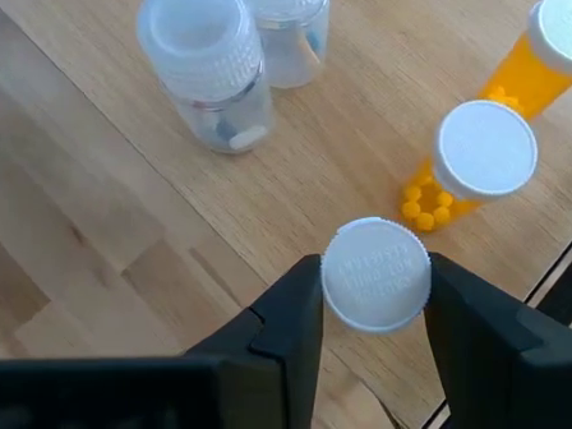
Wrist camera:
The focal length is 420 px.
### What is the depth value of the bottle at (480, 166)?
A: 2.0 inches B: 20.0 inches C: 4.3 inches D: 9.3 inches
C

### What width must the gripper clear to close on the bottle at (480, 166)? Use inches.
1.0 inches

